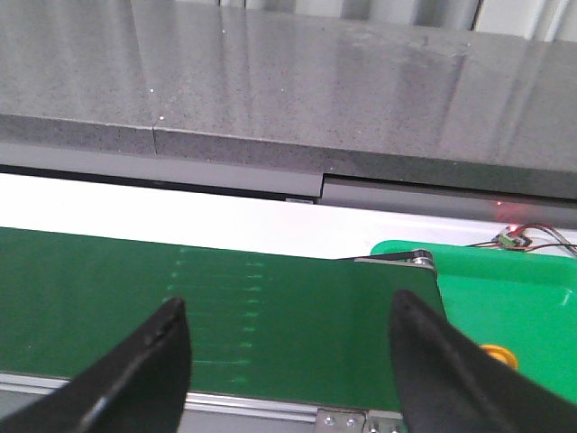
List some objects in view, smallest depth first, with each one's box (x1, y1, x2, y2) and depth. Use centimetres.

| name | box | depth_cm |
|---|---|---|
| green plastic tray | [0, 228, 442, 410] | 36.2 |
| green plastic tray | [371, 241, 577, 402] | 49.3 |

